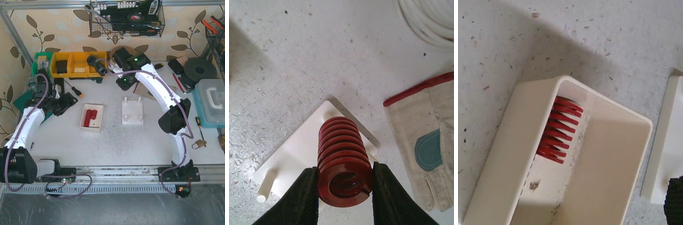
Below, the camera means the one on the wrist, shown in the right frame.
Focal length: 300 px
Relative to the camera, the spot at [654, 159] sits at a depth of 38 centimeters.
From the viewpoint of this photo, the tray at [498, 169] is 22 centimeters away.
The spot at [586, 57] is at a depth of 30 centimeters.
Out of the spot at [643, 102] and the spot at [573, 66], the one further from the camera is the spot at [643, 102].
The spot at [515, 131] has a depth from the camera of 22 centimeters.
